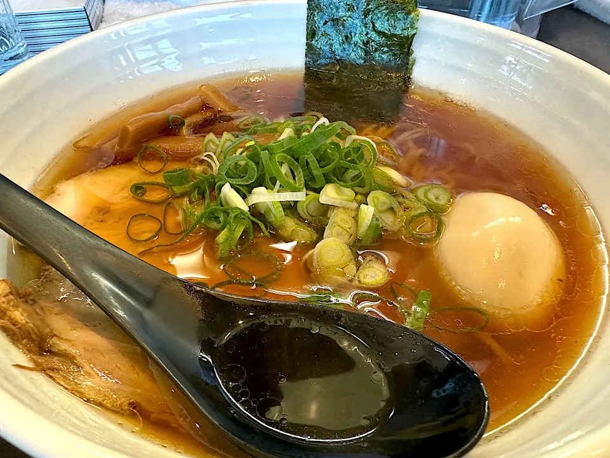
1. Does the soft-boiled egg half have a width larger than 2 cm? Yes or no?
yes
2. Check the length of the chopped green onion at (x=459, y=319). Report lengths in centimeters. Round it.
2
